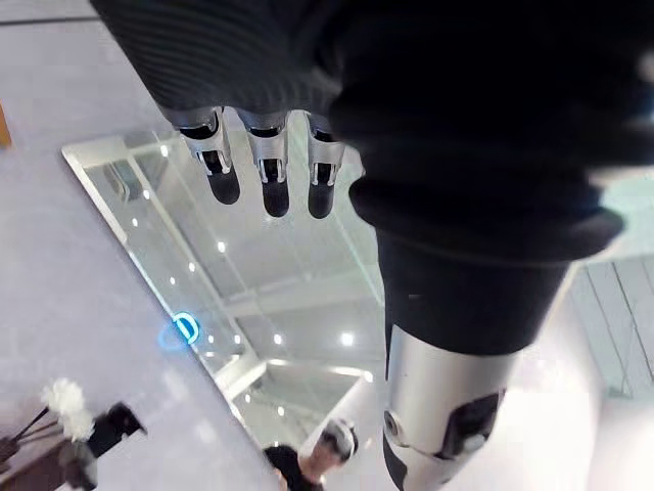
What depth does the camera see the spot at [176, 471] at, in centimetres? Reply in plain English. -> The spot at [176, 471] appears at a camera distance of 43.8 cm.
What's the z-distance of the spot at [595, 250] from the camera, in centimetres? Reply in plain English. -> The spot at [595, 250] has a depth from the camera of 5.2 cm.
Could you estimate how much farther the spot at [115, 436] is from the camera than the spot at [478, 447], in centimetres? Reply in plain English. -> The spot at [115, 436] is farther from the camera than the spot at [478, 447] by 32.9 cm.
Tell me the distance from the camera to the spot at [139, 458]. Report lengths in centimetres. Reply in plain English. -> The distance from the camera to the spot at [139, 458] is 41.6 cm.
